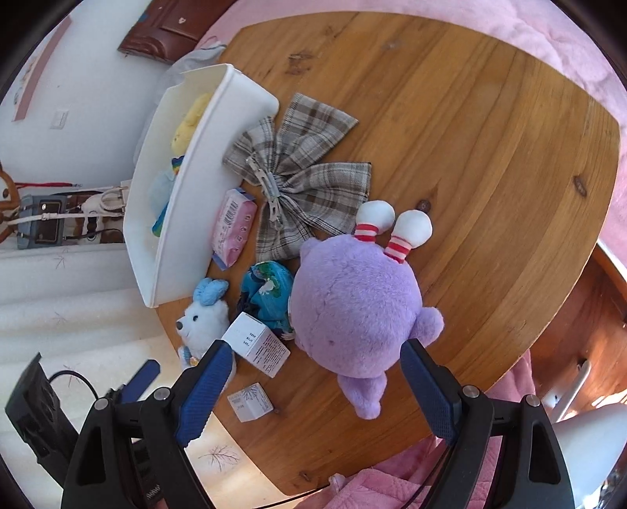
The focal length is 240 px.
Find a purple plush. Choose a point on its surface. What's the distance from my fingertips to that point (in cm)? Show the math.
Where the fingertips would meet: pixel (319, 343), depth ≈ 12.9 cm
Purple plush: pixel (353, 305), depth ≈ 12.8 cm
Forward = object depth - fingertip depth = 12.8 - 12.9 = -0.1 cm
Right of the fingertips ≈ 1.8 cm
Down from the fingertips ≈ -2.1 cm
Straight-line distance = √(forward² + right² + down²) = √((-0.1)² + 1.8² + (-2.1)²) = 2.8 cm
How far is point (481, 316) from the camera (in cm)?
14.1
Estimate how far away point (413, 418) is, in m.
0.171
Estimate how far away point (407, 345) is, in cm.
10.4
